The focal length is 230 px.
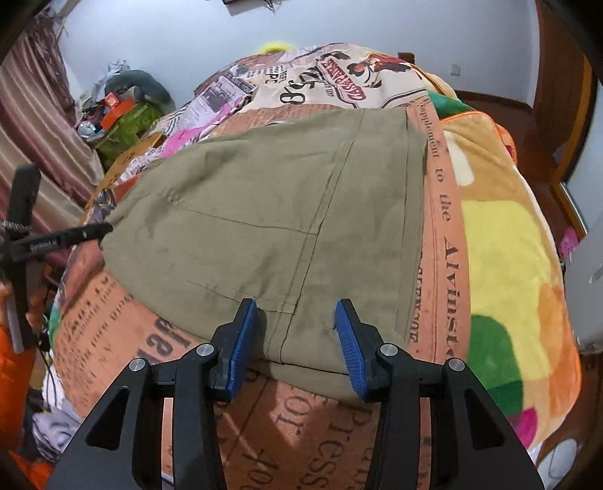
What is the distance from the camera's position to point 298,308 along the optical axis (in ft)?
0.411

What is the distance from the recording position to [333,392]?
93mm

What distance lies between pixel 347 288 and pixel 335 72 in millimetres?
567

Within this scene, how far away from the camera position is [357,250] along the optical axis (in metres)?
0.148

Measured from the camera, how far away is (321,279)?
0.450ft

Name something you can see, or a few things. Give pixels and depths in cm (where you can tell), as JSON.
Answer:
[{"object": "striped curtain", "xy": [42, 124]}, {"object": "colourful fleece blanket", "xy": [509, 234]}, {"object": "pants", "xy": [271, 211], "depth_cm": 17.6}]

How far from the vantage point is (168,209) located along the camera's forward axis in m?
0.192

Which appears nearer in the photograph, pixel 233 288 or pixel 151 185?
pixel 233 288

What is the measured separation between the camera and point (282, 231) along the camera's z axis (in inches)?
6.38

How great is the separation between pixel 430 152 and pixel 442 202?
3.54 inches

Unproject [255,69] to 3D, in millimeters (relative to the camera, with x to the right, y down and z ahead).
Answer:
(-125, -575, 571)

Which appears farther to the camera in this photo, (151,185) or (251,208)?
(151,185)

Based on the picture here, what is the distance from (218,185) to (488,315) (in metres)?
0.266

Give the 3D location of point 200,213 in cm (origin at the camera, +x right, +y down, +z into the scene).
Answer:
(-8.0, -3.1, 18.4)

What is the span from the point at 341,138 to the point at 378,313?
19.9cm

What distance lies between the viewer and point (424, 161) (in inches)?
8.53

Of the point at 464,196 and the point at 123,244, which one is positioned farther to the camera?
the point at 464,196

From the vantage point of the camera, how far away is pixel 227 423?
0.270 ft
